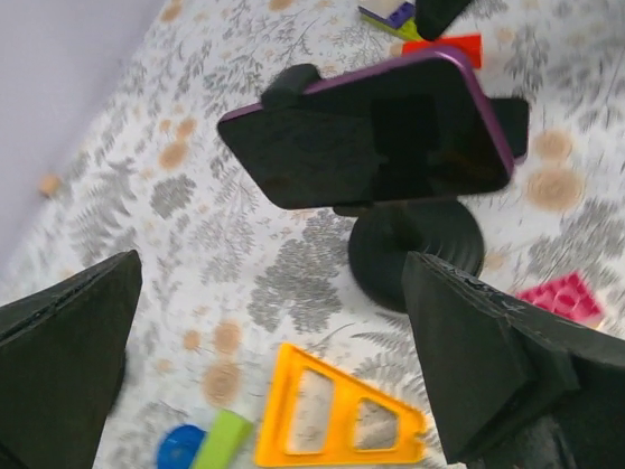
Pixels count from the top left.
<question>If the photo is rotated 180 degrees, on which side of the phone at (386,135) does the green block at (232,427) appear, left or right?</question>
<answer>Right</answer>
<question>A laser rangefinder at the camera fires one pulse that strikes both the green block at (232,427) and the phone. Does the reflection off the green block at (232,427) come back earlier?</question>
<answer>No</answer>
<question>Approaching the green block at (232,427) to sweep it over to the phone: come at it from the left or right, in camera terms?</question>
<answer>Left</answer>
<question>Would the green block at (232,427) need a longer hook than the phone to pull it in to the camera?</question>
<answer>Yes</answer>
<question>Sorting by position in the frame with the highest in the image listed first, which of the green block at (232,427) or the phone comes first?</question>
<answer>The phone</answer>
